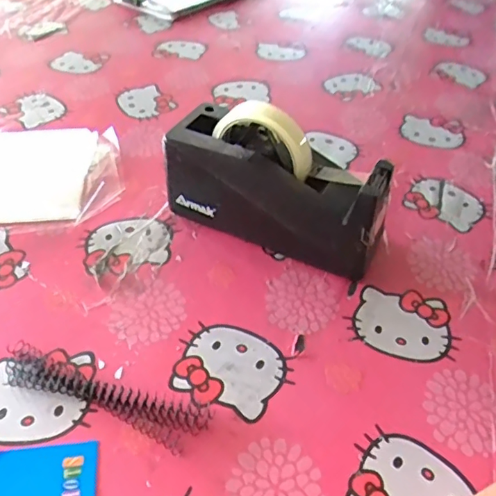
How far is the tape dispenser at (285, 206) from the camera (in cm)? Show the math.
Endpoints: (164, 149), (383, 225)
Actual span ~ 21.1 cm
Apparent span = sqrt((383 - 164)**2 + (225 - 149)**2) = 232 px
Focal length ~ 510 px
Distance = focal length * actual span / apparent span = 510 * 21.1 / 232 = 46.4 cm
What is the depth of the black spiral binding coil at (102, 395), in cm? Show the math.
Endpoints: (10, 361), (207, 426)
Actual span ~ 14.9 cm
Apparent span = sqrt((207 - 10)**2 + (426 - 361)**2) = 207 px
Distance = focal length * actual span / apparent span = 510 * 14.9 / 207 = 36.7 cm
